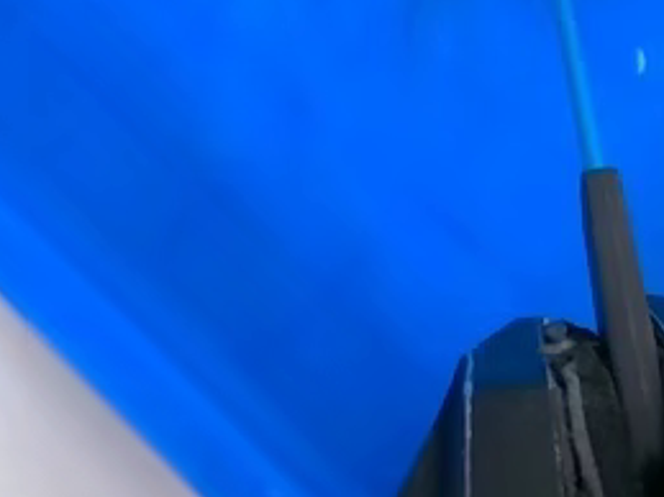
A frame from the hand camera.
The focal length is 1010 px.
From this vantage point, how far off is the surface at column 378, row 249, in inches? Close to 7.9 inches.
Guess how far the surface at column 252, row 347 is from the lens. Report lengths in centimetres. Approximately 20.1 centimetres.
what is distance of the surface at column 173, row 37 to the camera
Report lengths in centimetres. About 22.7 centimetres from the camera.
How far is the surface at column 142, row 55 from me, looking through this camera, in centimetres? It's roughly 22.7 centimetres from the lens.
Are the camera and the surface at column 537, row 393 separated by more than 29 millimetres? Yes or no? Yes.
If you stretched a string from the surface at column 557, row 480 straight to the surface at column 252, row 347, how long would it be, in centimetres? Close to 14.2 centimetres.
